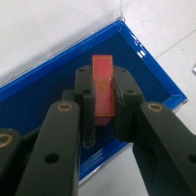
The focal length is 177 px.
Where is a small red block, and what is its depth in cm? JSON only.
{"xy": [103, 87], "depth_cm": 10.4}
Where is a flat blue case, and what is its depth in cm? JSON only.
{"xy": [50, 92], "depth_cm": 12.8}
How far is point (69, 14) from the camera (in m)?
0.16
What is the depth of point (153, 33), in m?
0.16
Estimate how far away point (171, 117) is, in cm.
7.3
